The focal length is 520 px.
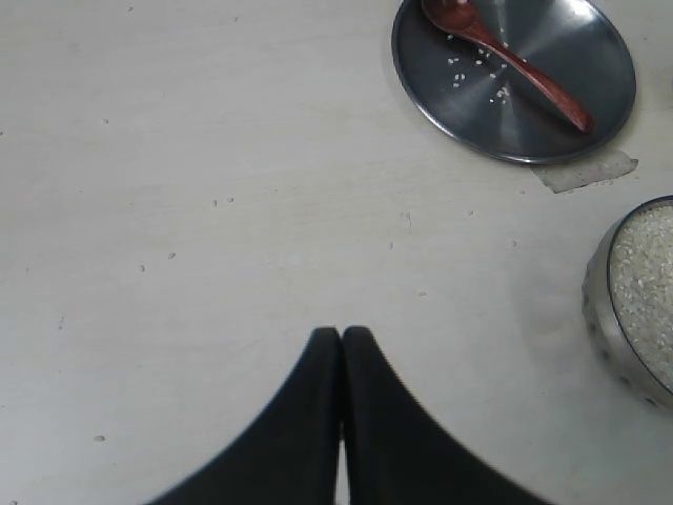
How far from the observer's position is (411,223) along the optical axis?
37.2cm

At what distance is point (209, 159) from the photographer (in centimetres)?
36.8

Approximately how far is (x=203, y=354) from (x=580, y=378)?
245mm

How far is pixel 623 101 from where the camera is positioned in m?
0.43

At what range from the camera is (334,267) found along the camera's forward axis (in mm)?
350

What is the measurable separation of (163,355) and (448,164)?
243 mm

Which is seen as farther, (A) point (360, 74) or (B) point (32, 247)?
(A) point (360, 74)

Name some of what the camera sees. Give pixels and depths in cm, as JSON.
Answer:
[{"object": "spoon", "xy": [554, 93], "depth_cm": 41.7}]

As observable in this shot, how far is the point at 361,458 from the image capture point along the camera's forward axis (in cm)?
6.9

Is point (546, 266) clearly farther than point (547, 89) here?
No

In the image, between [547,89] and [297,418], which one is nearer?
[297,418]

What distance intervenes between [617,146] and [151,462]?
411mm

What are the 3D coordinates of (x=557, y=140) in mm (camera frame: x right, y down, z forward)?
(176, -70, 412)

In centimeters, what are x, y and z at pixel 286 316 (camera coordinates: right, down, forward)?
(-3.1, 5.6, 33.2)

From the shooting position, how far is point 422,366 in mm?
333

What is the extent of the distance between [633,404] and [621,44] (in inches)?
11.87

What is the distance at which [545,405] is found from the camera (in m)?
0.33

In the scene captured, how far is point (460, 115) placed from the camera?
413 mm
